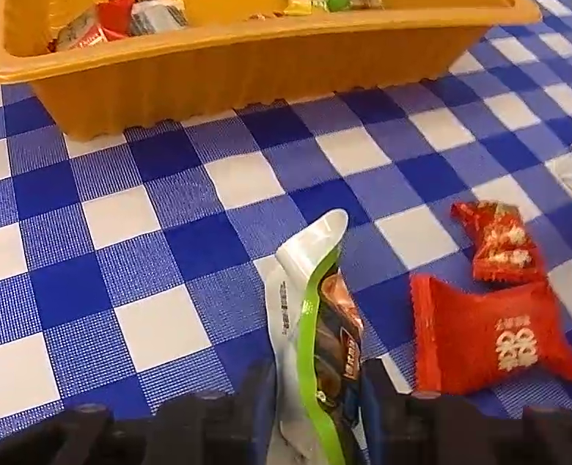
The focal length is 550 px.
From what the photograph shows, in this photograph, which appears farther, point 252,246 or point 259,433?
point 252,246

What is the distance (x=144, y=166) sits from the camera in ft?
0.766

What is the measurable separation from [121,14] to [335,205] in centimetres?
14.1

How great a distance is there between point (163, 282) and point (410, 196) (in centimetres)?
11.5

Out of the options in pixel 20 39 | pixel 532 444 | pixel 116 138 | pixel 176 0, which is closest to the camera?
pixel 532 444

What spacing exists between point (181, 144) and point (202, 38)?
6.2 cm

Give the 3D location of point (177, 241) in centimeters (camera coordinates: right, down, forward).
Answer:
(-4.2, 0.3, 21.1)

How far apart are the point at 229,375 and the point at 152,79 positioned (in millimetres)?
122

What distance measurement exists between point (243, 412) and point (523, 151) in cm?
23.4

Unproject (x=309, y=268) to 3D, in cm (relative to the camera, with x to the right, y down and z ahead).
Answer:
(0.6, 0.9, 13.6)

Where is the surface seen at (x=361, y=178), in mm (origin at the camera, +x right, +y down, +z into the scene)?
(34, -24, 245)

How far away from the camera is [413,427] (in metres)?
0.093

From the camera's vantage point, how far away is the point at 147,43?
0.188 m

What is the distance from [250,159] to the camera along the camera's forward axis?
243mm

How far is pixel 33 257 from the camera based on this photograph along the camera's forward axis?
0.647 feet

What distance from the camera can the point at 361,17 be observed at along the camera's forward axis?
0.723 feet

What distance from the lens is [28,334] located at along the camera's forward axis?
0.178m

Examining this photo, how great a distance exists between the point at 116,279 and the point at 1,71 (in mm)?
87

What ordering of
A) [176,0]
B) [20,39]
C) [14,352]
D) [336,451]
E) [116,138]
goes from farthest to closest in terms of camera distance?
[176,0], [116,138], [20,39], [14,352], [336,451]

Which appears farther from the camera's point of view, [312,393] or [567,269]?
[567,269]

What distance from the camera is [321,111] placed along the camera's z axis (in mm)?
270

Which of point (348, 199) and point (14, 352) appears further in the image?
point (348, 199)

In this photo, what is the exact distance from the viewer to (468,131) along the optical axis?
27.7 cm
